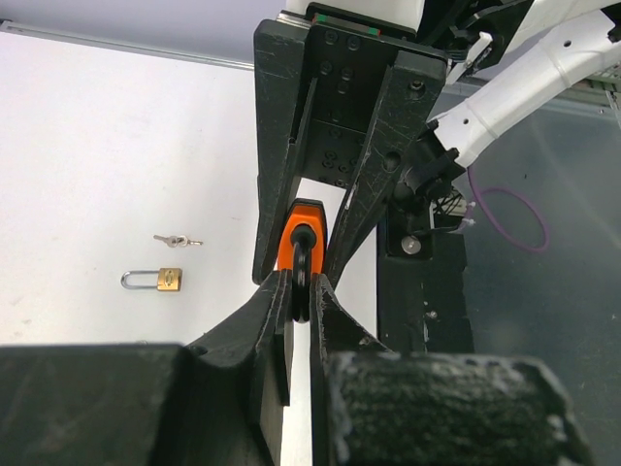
Right or left: which way to slide the gripper toward the small brass padlock at 169,277?
=> left
How much further along its pointing direction must the tool tip go to reach the level of the small brass padlock at 169,277?
=> 0.188 meters
